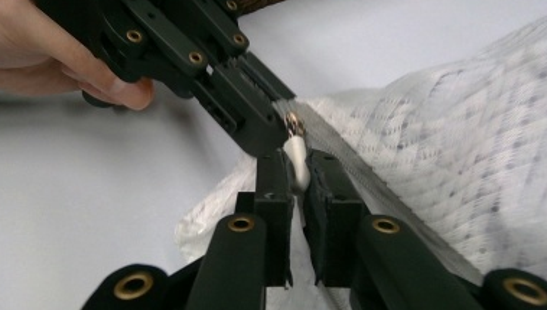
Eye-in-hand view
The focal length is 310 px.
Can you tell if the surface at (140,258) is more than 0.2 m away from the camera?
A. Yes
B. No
B.
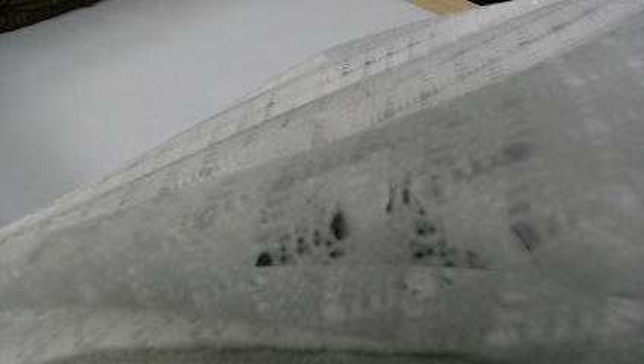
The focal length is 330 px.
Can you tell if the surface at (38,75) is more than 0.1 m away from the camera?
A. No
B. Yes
B.
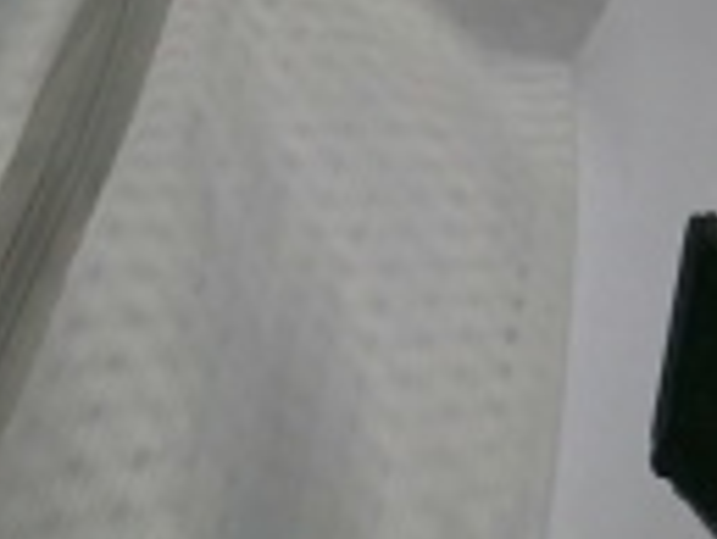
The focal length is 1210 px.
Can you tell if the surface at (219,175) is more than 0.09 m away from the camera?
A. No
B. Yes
B.
